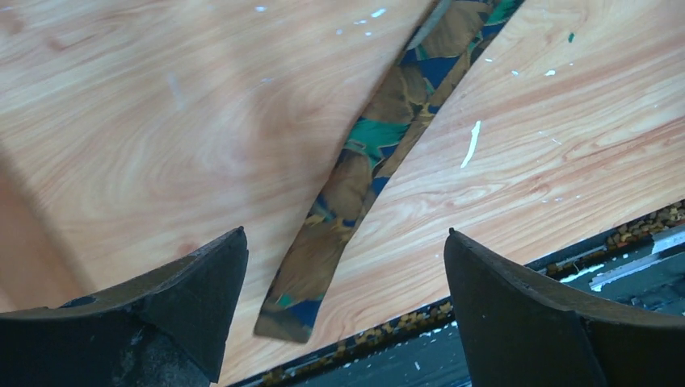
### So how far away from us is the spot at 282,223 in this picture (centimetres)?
It's about 24.3 cm away.

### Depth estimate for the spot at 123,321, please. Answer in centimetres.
Its depth is about 6.6 cm.

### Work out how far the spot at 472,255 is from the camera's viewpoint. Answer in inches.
About 4.6 in from the camera.

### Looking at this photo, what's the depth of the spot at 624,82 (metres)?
The camera is 0.247 m from the spot at 624,82.

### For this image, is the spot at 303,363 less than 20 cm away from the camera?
no

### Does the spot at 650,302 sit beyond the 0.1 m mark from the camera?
yes

